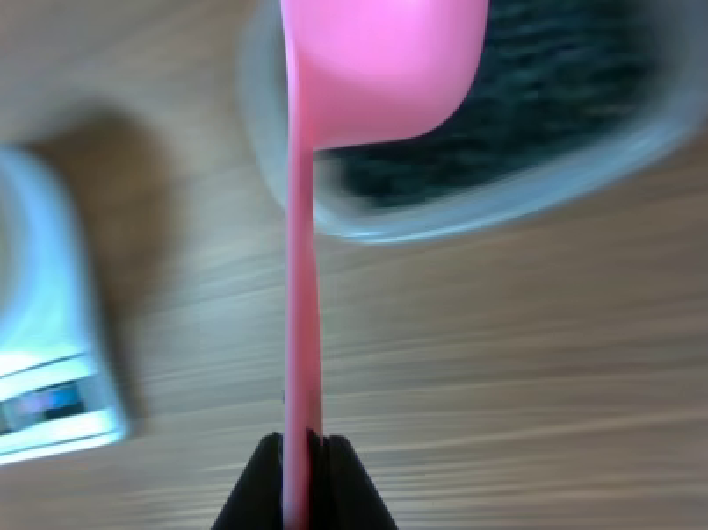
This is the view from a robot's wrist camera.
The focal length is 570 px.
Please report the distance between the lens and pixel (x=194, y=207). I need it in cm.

33.3 cm.

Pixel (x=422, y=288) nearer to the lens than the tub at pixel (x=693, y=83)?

No.

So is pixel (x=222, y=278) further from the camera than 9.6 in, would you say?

Yes.

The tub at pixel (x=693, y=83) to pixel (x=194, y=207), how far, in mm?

251 mm.

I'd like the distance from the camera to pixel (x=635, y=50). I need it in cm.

21.8 cm.

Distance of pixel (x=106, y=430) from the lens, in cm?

35.0 cm.

